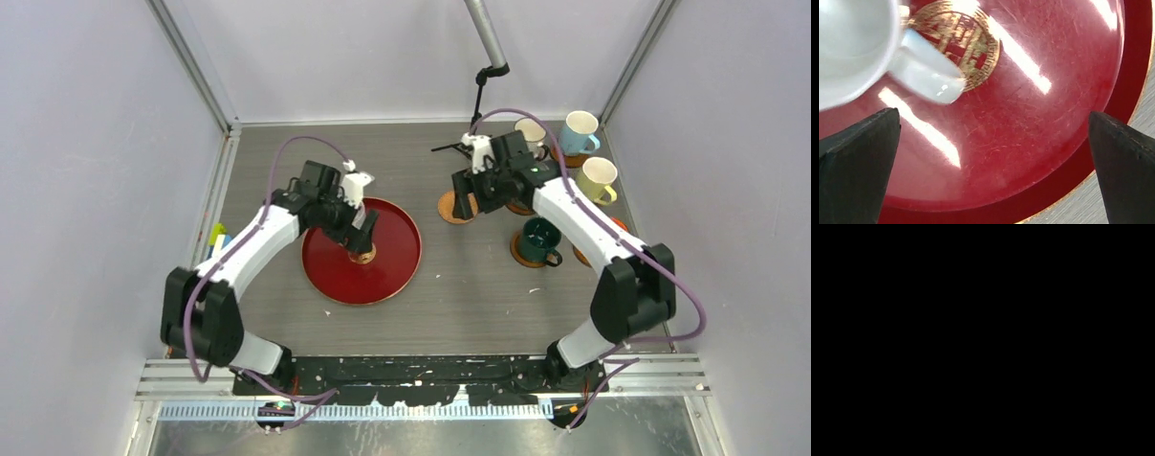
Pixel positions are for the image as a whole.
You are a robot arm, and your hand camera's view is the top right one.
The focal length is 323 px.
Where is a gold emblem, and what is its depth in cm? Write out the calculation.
Location: (969, 42)
Opposite edges: (933, 2), (991, 71)
Size in the image = √((991 − 933)² + (71 − 2)²) = 90 px
True size ≈ 6.6 cm
Distance from the camera = focal length × true size ÷ size in the image = 323 × 6.6 ÷ 90 = 23.7 cm
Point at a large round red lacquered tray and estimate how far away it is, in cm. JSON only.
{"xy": [1100, 9], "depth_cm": 25.4}
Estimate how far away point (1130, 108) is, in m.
0.257
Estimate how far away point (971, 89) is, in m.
0.250
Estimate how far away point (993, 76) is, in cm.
25.1
